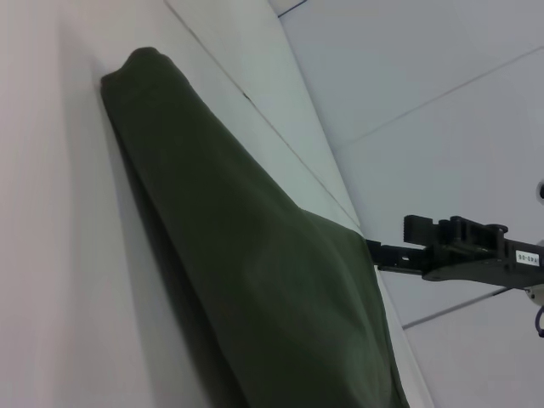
<question>Depth of the spot at pixel (169, 172) from the viewer?
A: 0.461m
B: 0.237m</question>
<answer>B</answer>
<question>Where along the depth axis is the spot at pixel (53, 24), counting from the camera?
A: 0.931m
B: 0.597m
C: 0.383m
D: 0.245m</question>
<answer>D</answer>
<question>The spot at pixel (347, 188) or the spot at pixel (160, 189): which one is nearer the camera?
A: the spot at pixel (347, 188)
B: the spot at pixel (160, 189)</question>
<answer>B</answer>
<question>Tell me the distance between the camera and the spot at pixel (480, 320).
A: 1.570m
B: 2.971m
C: 5.622m
D: 0.829m</question>
<answer>D</answer>
<question>Which one is closer up, the spot at pixel (16, 259) or the spot at pixel (142, 377)?
A: the spot at pixel (16, 259)
B: the spot at pixel (142, 377)</question>
<answer>A</answer>
<question>how far away is the spot at pixel (169, 172) from the spot at pixel (16, 259)
A: 0.090m
B: 0.023m
C: 0.045m</question>
<answer>A</answer>
